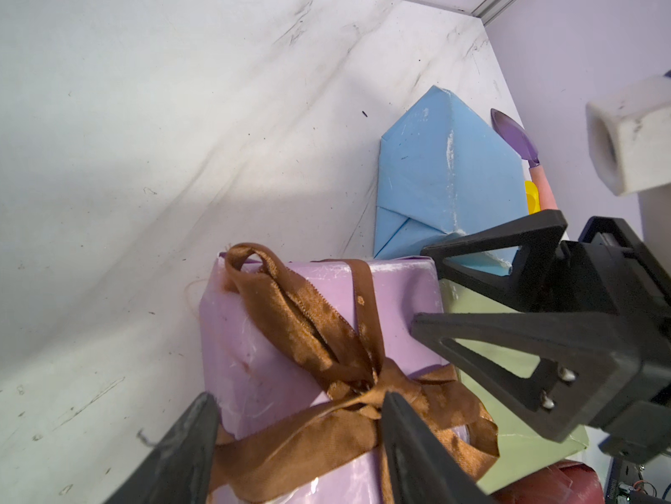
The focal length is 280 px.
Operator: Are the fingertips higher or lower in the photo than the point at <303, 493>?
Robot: higher
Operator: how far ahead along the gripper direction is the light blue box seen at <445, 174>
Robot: approximately 15.8 centimetres
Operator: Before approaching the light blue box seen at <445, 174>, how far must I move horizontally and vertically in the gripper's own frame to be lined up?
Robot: right by 10.9 centimetres; up by 3.6 centimetres
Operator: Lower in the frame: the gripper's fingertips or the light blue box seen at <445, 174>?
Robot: the gripper's fingertips
